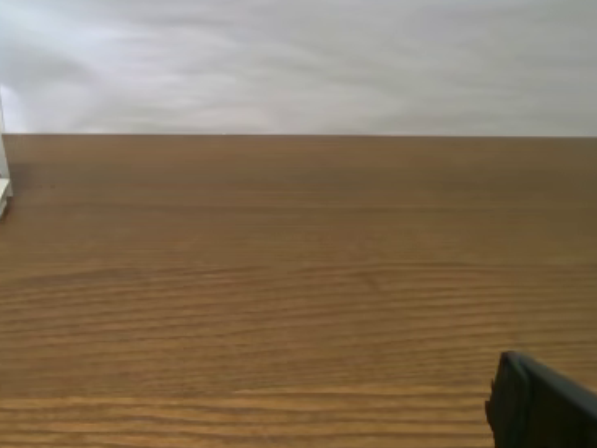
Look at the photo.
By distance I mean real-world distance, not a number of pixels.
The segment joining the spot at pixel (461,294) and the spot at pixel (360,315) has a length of 8.5 cm.
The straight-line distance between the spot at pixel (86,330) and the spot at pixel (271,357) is 12.2 cm.
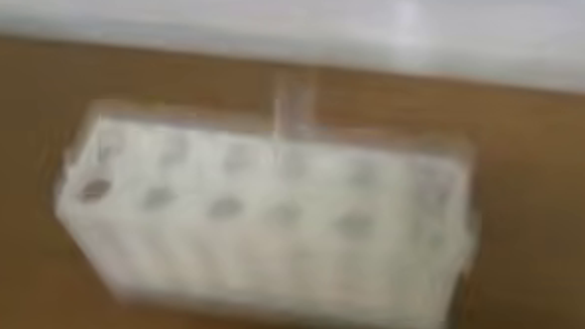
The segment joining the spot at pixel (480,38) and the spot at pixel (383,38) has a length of 6.1 cm.
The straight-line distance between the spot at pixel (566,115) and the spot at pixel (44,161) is 33.6 cm.
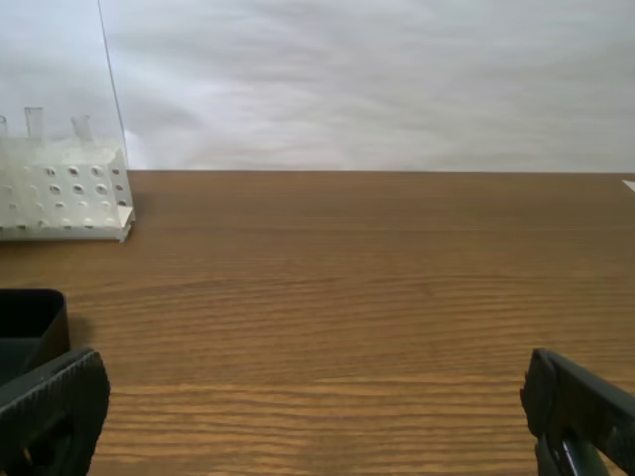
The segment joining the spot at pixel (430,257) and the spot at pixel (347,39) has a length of 29.5 cm.
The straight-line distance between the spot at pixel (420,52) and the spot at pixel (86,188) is 42.8 cm.
